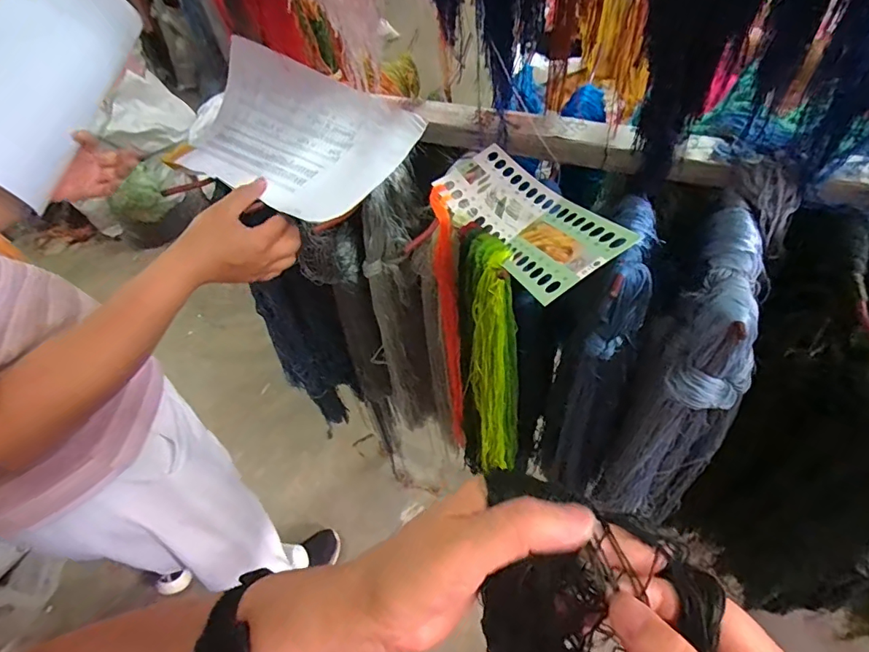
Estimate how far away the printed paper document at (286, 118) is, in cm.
59.5
